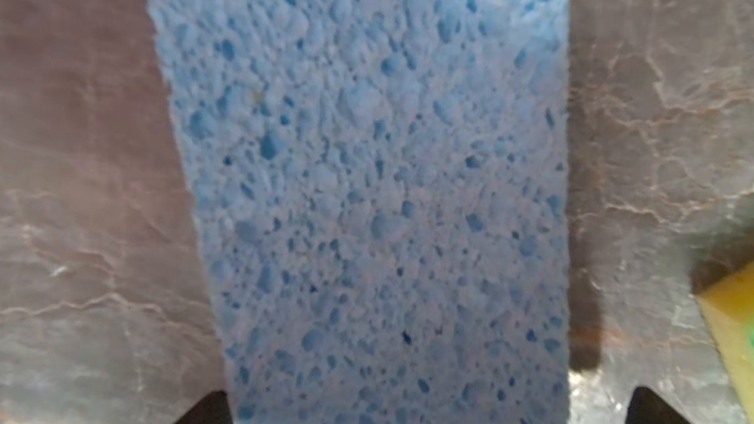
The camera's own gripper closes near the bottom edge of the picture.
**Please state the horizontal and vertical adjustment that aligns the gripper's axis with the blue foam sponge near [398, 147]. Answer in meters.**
left 0.006 meters and up 0.059 meters

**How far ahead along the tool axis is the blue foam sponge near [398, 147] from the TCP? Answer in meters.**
0.009 meters

